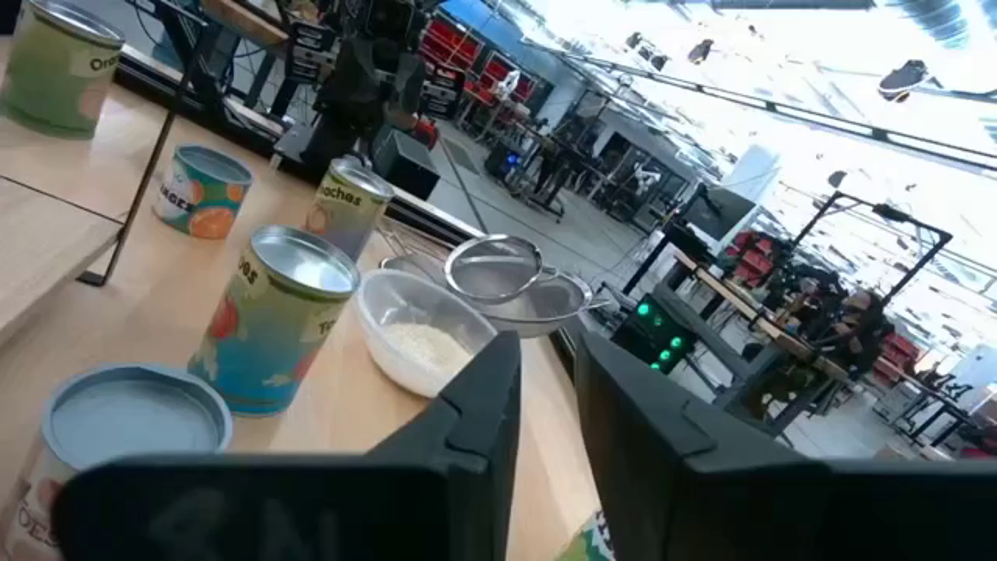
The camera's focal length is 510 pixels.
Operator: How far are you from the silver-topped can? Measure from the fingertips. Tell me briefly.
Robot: My estimate: 7.9 inches.
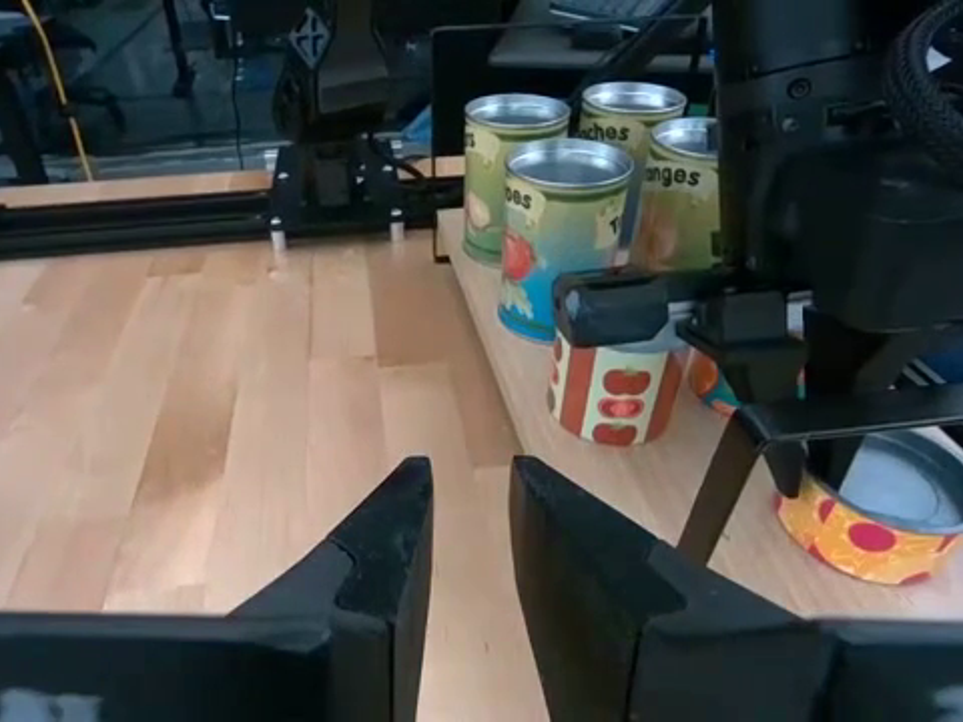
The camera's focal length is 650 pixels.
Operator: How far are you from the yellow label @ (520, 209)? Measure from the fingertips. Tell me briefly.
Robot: My estimate: 10.3 inches.
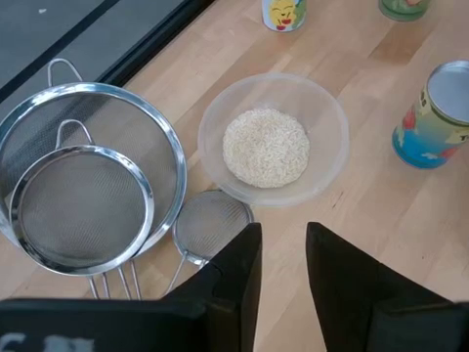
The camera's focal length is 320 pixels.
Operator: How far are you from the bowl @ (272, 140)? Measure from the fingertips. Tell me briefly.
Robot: My estimate: 10.4 inches.
